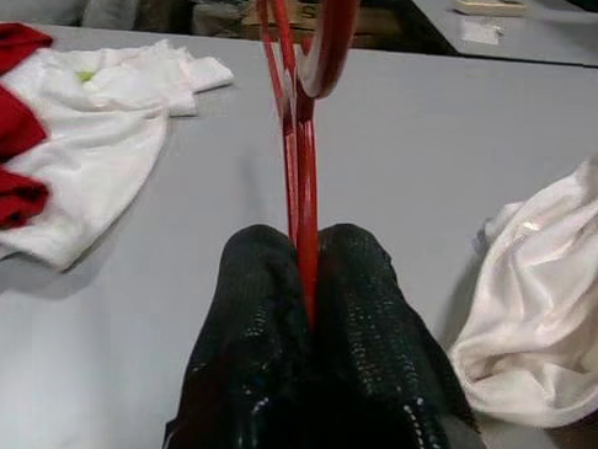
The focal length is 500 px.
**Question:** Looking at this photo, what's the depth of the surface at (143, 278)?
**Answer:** The surface at (143, 278) sits about 11.2 in away.

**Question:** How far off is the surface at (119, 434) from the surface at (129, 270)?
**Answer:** 4.1 in or so.

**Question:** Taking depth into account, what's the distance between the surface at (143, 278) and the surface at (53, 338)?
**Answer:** Close to 2.3 in.

